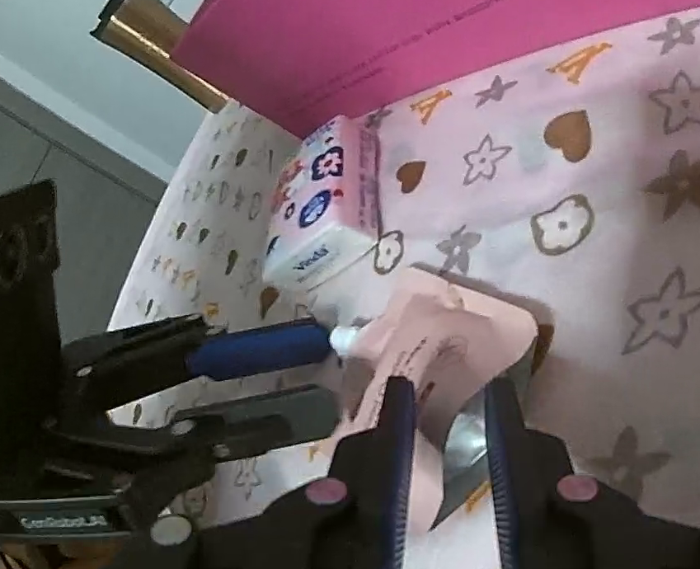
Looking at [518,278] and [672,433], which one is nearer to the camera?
[672,433]

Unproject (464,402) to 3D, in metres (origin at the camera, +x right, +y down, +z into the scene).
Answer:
(0.027, 0.029, 0.117)

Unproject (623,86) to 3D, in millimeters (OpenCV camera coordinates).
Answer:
(87, -65, 139)

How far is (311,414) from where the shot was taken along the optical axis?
15.3cm

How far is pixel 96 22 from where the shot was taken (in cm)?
81.6

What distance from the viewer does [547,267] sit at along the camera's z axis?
0.449 feet

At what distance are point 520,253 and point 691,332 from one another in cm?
6.0

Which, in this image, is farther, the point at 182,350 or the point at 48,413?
the point at 182,350

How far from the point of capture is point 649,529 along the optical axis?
0.06 m

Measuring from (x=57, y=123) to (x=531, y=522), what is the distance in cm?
160.9

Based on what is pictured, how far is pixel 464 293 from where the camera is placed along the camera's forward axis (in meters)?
0.14

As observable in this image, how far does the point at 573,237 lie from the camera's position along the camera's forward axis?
13.4 cm

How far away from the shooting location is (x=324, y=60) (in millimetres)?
234

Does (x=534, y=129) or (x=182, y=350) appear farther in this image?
(x=182, y=350)

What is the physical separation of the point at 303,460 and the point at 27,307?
121mm

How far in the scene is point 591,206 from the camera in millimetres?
132

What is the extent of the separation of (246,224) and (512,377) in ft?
0.79

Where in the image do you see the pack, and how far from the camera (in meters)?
(325,218), 0.200 meters
